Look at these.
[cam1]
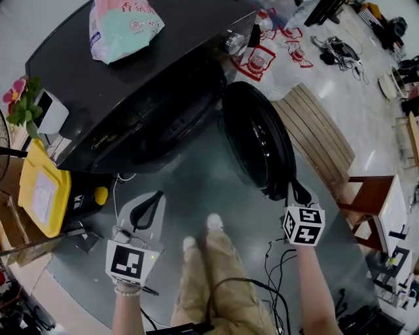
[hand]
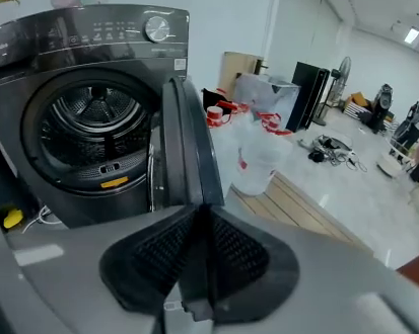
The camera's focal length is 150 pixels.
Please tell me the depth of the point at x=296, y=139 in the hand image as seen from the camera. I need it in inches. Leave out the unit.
76.5
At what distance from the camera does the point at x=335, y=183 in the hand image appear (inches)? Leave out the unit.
54.8
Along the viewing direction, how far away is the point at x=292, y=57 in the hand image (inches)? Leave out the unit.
73.1
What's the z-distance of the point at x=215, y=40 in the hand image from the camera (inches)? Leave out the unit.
39.4
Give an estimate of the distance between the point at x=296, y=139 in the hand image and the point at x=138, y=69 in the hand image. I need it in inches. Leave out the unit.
84.6
